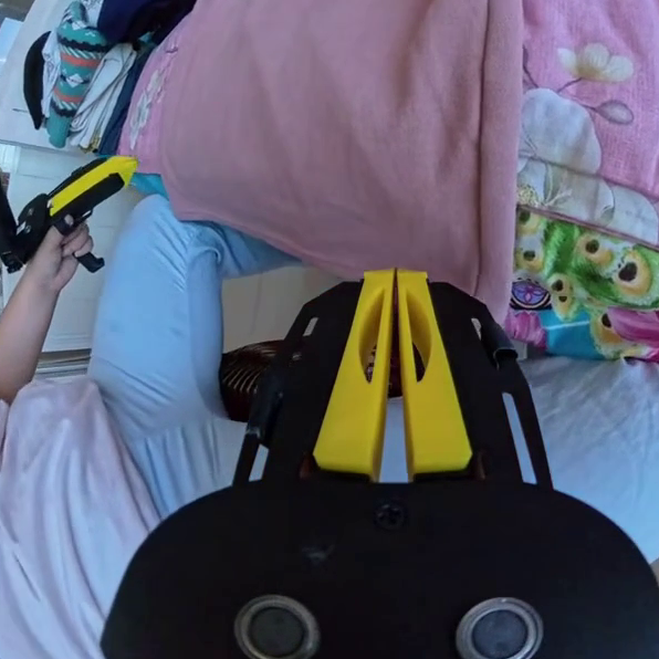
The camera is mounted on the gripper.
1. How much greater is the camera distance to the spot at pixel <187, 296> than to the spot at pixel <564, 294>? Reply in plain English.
My estimate is 28.1 centimetres.
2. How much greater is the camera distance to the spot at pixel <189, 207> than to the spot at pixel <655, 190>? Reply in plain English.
My estimate is 36.6 centimetres.
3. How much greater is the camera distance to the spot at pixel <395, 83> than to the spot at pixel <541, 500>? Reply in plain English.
My estimate is 11.6 centimetres.
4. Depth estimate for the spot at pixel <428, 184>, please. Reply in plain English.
Estimated at 16.7 centimetres.
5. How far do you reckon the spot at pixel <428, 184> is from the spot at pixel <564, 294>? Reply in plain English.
12.4 centimetres or so.
